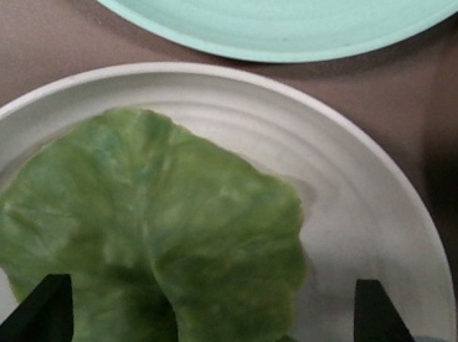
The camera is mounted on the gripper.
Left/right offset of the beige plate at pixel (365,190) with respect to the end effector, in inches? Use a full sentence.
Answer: The side offset from the fingertips to the beige plate at pixel (365,190) works out to 2.1 in to the right.
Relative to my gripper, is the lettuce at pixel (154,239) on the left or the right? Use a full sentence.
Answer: From the hand's current position, the lettuce at pixel (154,239) is to the left.
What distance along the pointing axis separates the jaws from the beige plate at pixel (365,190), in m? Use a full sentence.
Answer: The approach-axis offset between the TCP and the beige plate at pixel (365,190) is 0.007 m.
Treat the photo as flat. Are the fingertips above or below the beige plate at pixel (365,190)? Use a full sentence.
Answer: In the photo, the fingertips are below the beige plate at pixel (365,190).
